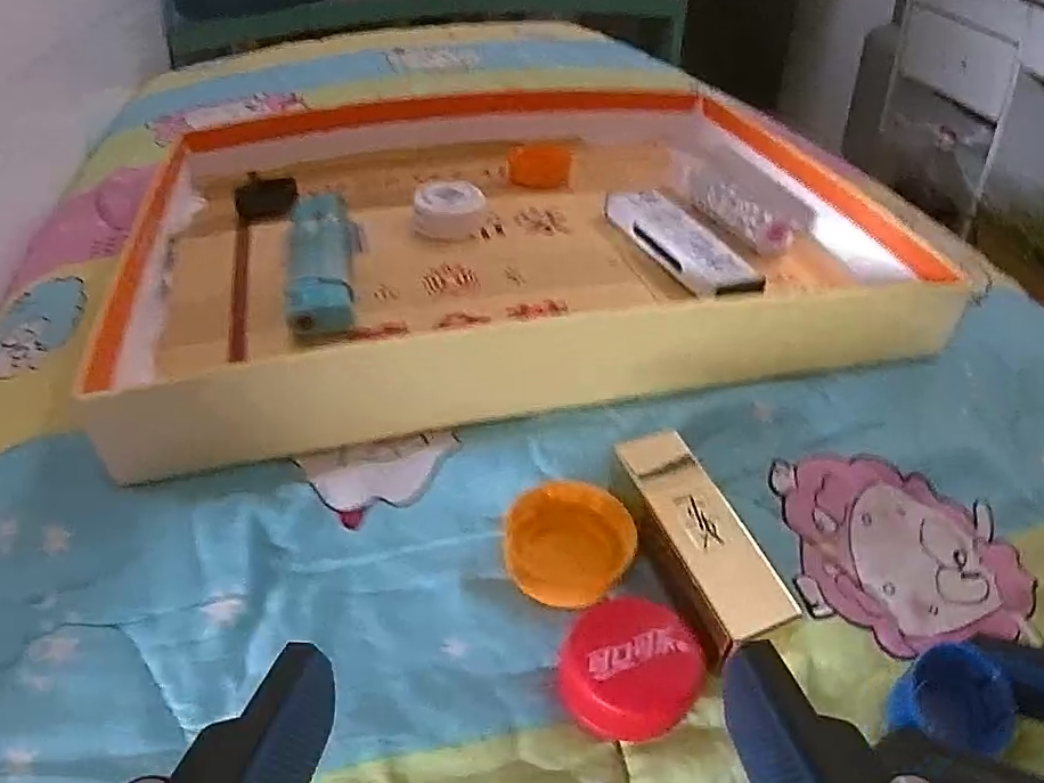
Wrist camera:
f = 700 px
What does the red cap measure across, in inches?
1.2

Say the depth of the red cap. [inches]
5.4

